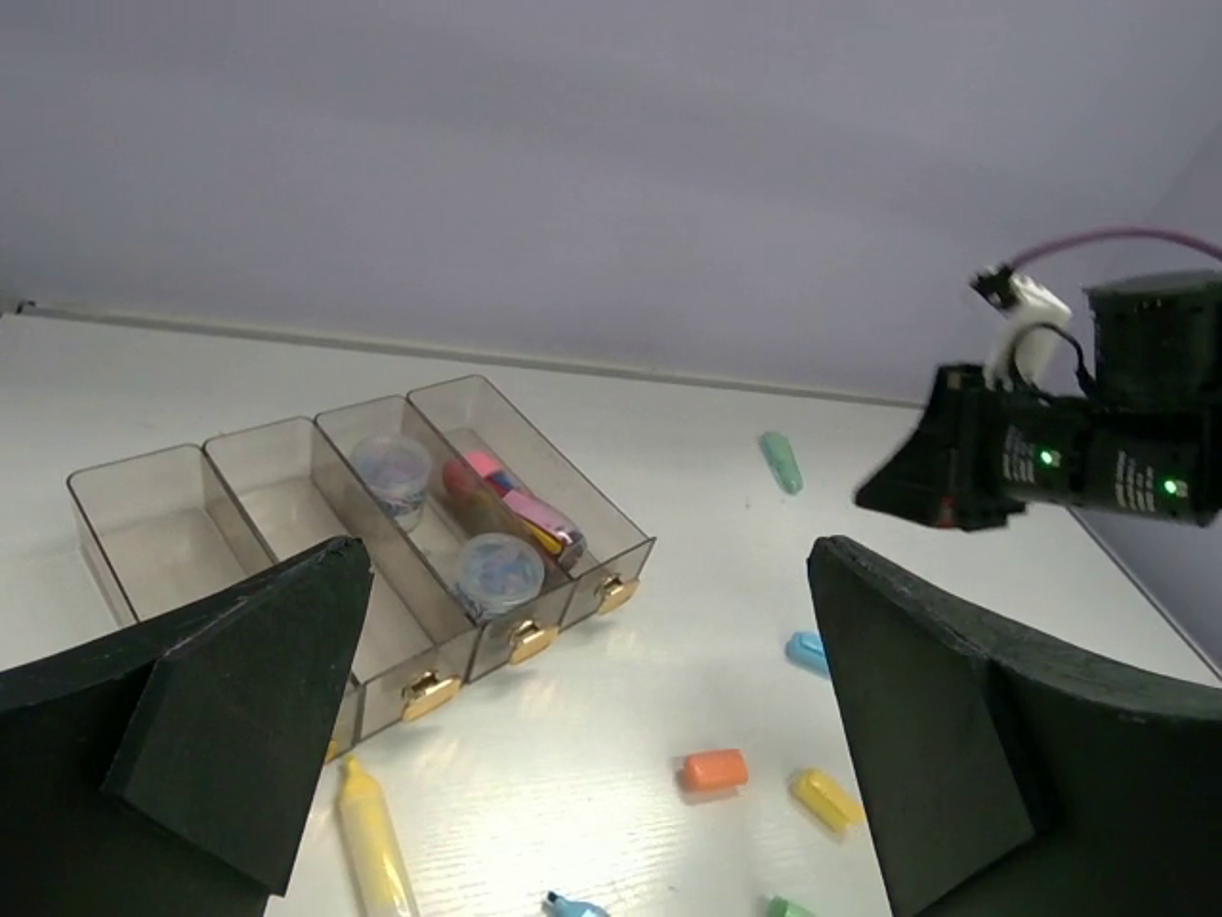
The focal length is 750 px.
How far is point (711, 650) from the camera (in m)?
0.575
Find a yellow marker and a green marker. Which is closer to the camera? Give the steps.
Yellow marker: at (371, 839), depth ≈ 39.7 cm
Green marker: at (774, 444), depth ≈ 79.4 cm
Compare the depths: 39.7 < 79.4
Closer to the camera: yellow marker
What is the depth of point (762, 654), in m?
0.586
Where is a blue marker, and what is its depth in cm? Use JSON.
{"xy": [804, 648], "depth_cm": 58.8}
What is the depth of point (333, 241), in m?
0.697
